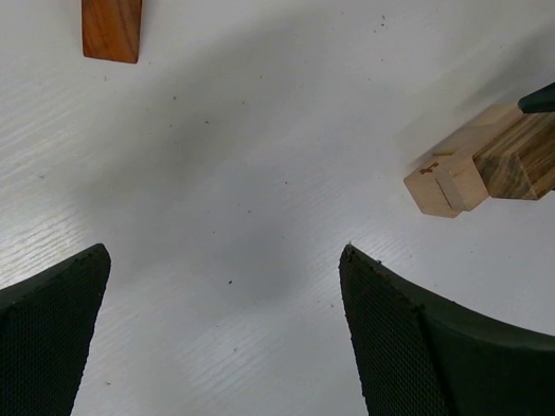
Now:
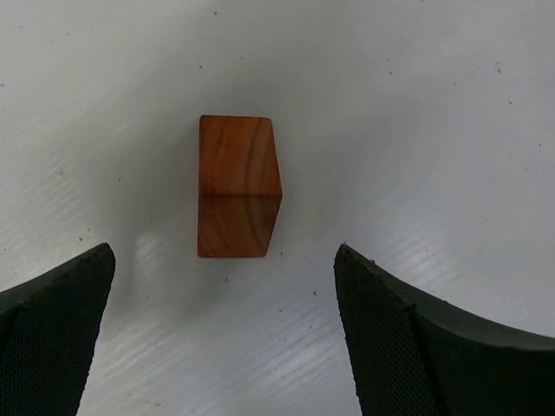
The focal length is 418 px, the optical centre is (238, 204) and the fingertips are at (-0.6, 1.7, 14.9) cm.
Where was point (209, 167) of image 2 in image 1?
out of view
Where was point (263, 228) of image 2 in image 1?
[131, 23]
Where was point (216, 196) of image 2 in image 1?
out of view
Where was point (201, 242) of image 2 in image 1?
[85, 38]
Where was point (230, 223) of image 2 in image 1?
[106, 15]
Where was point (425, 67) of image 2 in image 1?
out of view
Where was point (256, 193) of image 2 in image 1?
out of view
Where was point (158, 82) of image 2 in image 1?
out of view
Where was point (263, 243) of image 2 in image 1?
[133, 44]
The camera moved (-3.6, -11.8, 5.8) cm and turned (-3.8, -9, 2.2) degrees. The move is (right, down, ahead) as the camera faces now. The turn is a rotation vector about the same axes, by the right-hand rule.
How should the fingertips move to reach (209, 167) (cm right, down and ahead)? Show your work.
Match in image 1: out of view, so can't triangulate
Depth ≈ 15.2 cm
Right of the camera = (x − centre x) × depth / focal length = (209 − 238) × 15.2 / 418 = -1.1 cm
Down from the camera = (y − centre y) × depth / focal length = (167 − 204) × 15.2 / 418 = -1.3 cm
From the fingertips = (right, down, depth) − fingertips = (-1.1, -1.3, 15.2) − (-0.6, 1.7, 14.9) = (-0.5, -3.0, 0.3) cm
Is that point where the fingertips would close? no
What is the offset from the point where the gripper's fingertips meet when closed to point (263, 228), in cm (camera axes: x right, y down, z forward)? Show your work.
Match in image 1: (131, 23)
Lens distortion: small
Without the rotation = (131, 23) rotated by (3.8, 9, -2.2) degrees = (189, -2)
Parallax in y = -2 − 228 = -230 px
Pixels from centre = -2 − 204 = -206 px
Depth = (focal length × move down − pixels from centre × move ahead) / parallax = (418 × (-11.8) − (-206) × 5.8) / (-230) = (-4932.4 − (-1194.8)) / (-230) = -3737.6 / (-230) = 16.3 cm
Right of the camera = (x − centre x) × depth / focal length = (263 − 238) × 16.3 / 418 = 1.0 cm
Down from the camera = (y − centre y) × depth / focal length = (228 − 204) × 16.3 / 418 = 0.9 cm
From the fingertips = (right, down, depth) − fingertips = (1.0, 0.9, 16.3) − (-0.6, 1.7, 14.9) = (1.6, -0.8, 1.4) cm
Is that point where the fingertips would close? maybe
